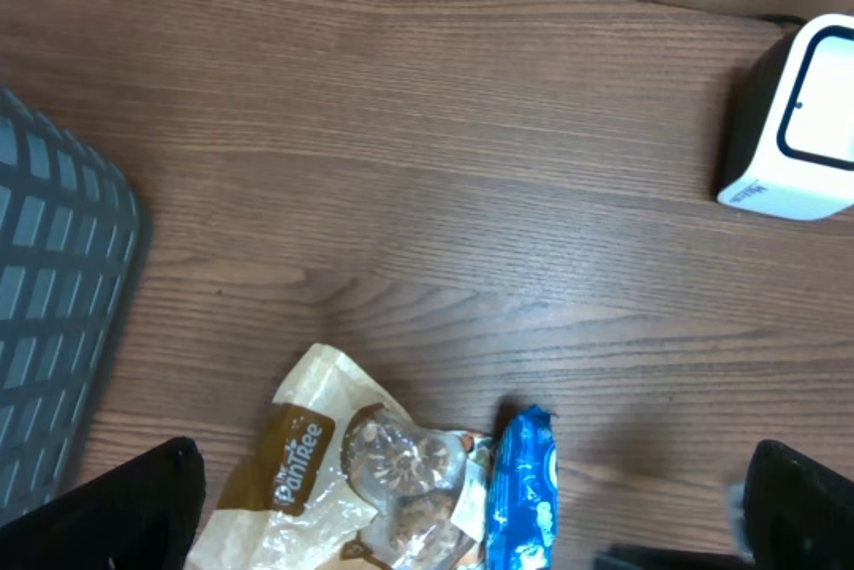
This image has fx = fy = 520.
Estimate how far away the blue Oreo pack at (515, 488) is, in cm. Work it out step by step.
Actual size ≈ 4.4 cm
Edge pixels: (491, 488), (555, 488)
Size in the image = 555 - 491 = 64 px
Distance from the camera = focal length · actual size / size in the image = 520 · 4.4 / 64 = 35.8 cm
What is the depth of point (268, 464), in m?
0.337
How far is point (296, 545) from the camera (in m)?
0.338
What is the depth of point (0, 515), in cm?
29.3
